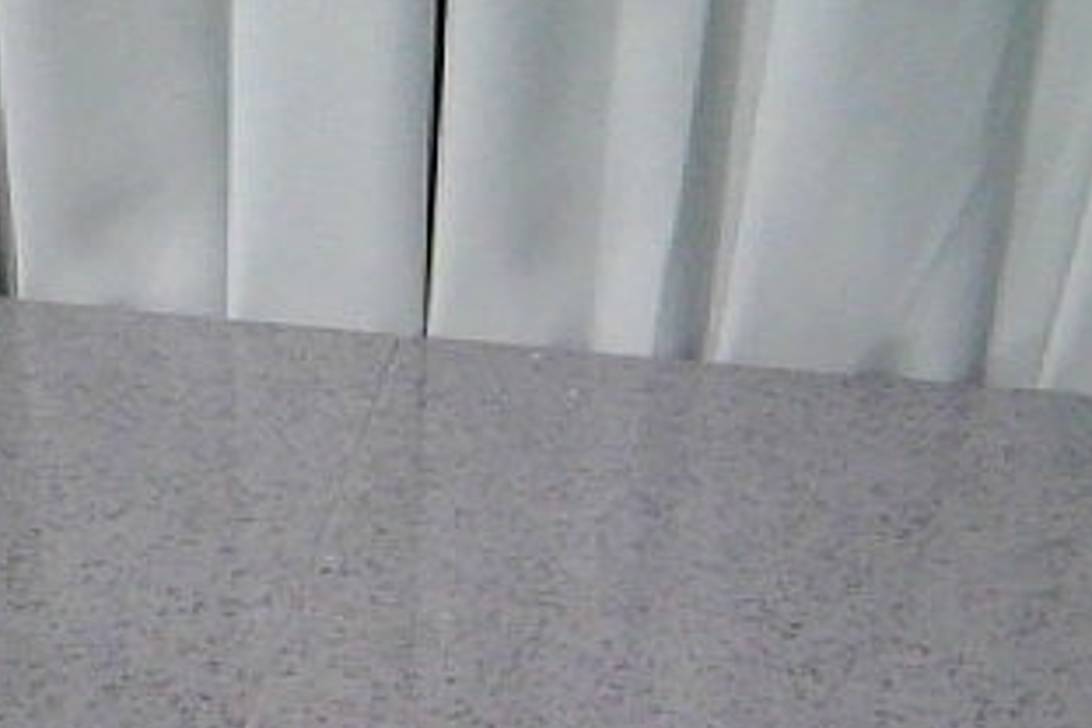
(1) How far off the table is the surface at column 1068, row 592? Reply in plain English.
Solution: It's 0.0 cm up.
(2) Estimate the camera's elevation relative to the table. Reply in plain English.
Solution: It's 30.7 cm up.
